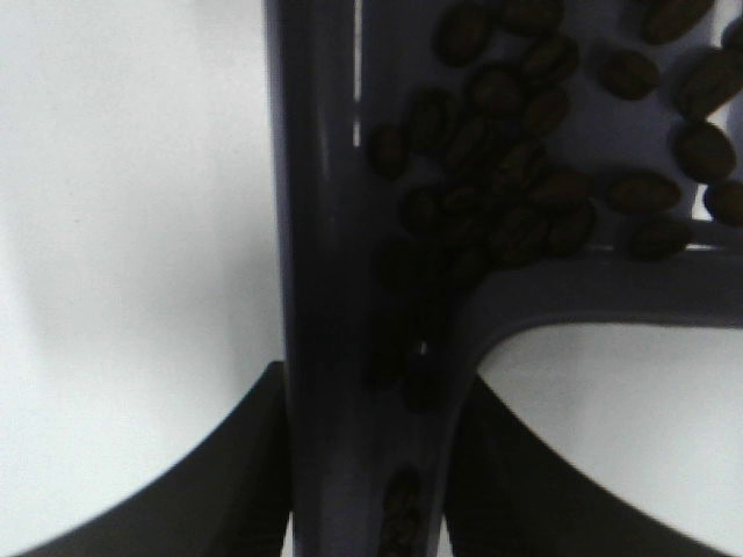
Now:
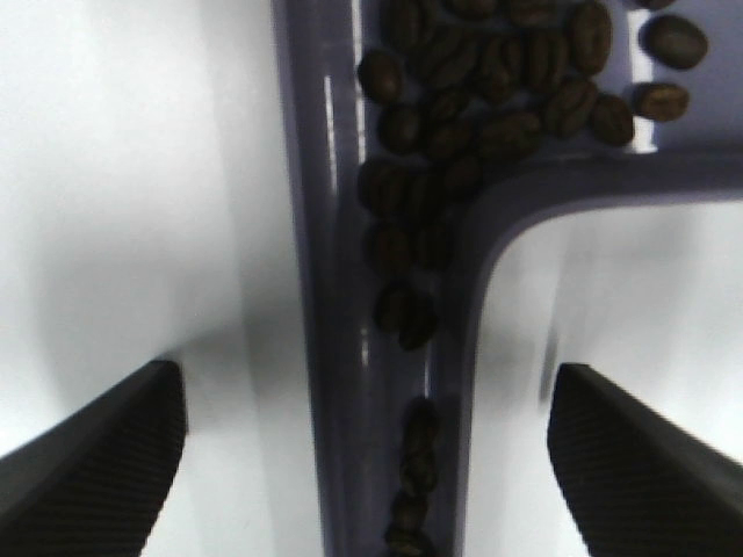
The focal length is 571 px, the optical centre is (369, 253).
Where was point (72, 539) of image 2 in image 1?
on the gripper
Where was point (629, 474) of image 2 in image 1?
on the gripper
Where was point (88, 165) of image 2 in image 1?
out of view
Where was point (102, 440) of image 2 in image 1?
on the gripper
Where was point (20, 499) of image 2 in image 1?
on the gripper
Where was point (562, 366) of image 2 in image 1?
on the gripper
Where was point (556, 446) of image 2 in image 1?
on the gripper
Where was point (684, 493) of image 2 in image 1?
on the gripper
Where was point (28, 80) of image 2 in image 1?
out of view
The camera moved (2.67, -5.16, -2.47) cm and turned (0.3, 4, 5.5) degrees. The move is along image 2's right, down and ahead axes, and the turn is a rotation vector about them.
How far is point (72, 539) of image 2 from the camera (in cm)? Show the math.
In image 1: it moves with the camera, so can't triangulate
Depth by eye ~ 7.7 cm
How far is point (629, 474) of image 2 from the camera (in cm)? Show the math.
In image 1: it moves with the camera, so can't triangulate
Depth by eye ~ 9.1 cm
